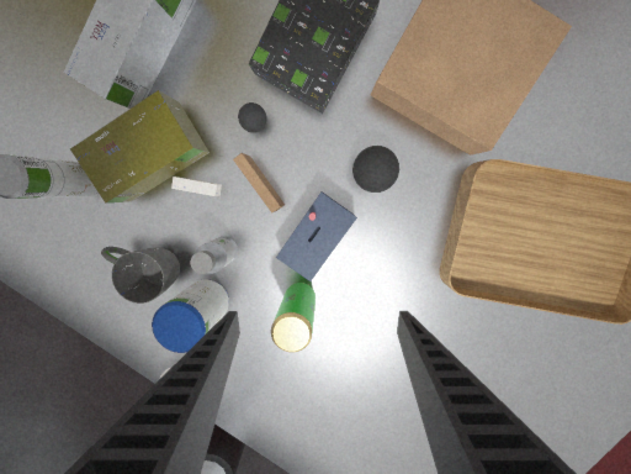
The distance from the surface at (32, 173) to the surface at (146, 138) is 5.3 inches.
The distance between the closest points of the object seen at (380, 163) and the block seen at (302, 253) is 1.5 inches.
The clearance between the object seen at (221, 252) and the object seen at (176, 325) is 1.3 inches.
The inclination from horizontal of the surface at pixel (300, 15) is 0 degrees.
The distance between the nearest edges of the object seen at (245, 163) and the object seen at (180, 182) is 1.9 inches.
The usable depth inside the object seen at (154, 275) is 2.5 inches.
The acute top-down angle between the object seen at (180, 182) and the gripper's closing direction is 10 degrees.
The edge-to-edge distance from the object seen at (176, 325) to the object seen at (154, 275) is 0.8 inches.
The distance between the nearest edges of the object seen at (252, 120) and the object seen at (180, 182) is 3.6 inches.
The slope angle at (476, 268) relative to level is 0 degrees.
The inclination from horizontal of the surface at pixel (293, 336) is 0 degrees.
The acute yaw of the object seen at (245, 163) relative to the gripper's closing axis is 55 degrees.
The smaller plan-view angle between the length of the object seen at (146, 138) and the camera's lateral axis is 30 degrees.
